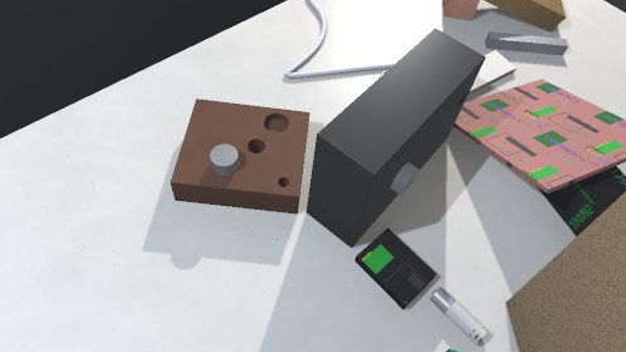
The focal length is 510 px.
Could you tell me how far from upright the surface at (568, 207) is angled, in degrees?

0°.

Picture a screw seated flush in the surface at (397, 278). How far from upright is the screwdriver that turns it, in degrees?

0°.

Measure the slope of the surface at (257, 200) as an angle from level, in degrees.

90°.

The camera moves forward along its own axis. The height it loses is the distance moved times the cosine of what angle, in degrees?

33°.

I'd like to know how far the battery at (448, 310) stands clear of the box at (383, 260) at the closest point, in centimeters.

0.8 cm.

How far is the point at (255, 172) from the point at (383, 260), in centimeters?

13.6 cm.

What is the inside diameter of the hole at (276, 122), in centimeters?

2.4 cm.

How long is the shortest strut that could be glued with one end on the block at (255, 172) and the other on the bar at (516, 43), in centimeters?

26.7 cm.

